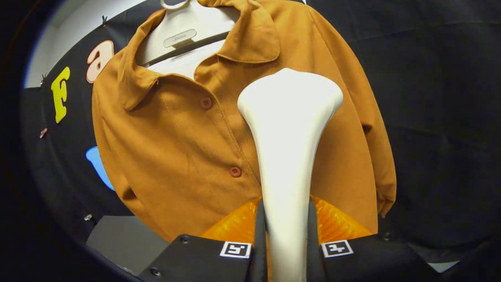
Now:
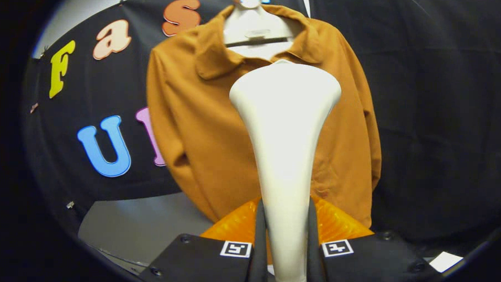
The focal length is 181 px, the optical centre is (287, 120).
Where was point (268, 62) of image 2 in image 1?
[185, 76]
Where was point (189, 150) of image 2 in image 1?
[132, 184]
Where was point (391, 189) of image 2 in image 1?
[414, 201]
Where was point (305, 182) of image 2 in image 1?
moved
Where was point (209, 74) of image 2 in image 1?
[129, 104]
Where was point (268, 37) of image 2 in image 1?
[198, 39]
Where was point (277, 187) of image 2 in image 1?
moved
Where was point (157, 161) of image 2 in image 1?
hidden
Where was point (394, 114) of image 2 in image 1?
[416, 112]
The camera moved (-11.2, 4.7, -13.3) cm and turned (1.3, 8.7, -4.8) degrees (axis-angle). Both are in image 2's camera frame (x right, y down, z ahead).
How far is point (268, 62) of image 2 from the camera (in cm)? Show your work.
Same point in image 1: (185, 76)
Lens distortion: too large to triangulate
Estimated depth ≈ 29.8 cm
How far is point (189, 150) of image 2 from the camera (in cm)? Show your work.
Same point in image 1: (132, 184)
Lens distortion: too large to triangulate
Estimated depth ≈ 28.0 cm
